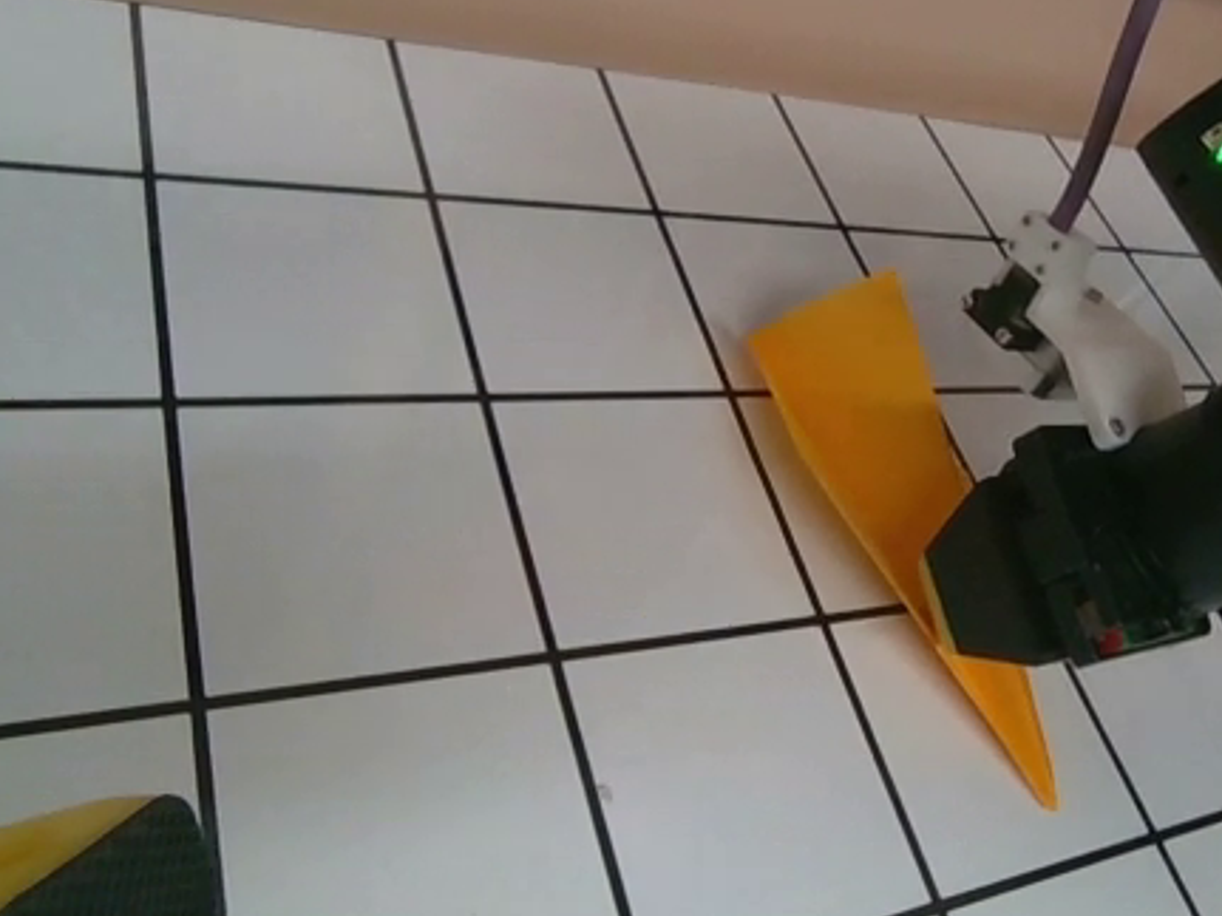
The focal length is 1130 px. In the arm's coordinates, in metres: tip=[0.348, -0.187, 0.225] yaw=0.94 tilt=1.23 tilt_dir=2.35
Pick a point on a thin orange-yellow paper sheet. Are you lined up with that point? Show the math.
Thin orange-yellow paper sheet: pixel (840, 358)
Where the gripper would land if it went straight down: below the image
Error right in the image ≈ 0.127 m
Error up in the image ≈ 0.289 m
Image right, in the arm's axes = (cos(yaw), sin(yaw)) = (cos(0.94), sin(0.94)) = (0.590, 0.808)
Image up, in the arm's axes = (-sin(yaw), cos(yaw)) = (-0.808, 0.590)
Move = error right * image right + error up * image up = 0.127 * (0.590, 0.808) + 0.289 * (-0.808, 0.590) = (-0.159, 0.273) m
New position = tip + move = (0.348, -0.187) + (-0.159, 0.273) = (0.189, 0.086) m
Length of the move = sqrt((-0.159)^2 + 0.273^2) = 0.316 m
Lined up (within 0.02 m)? 0.316 >= 0.02, so no
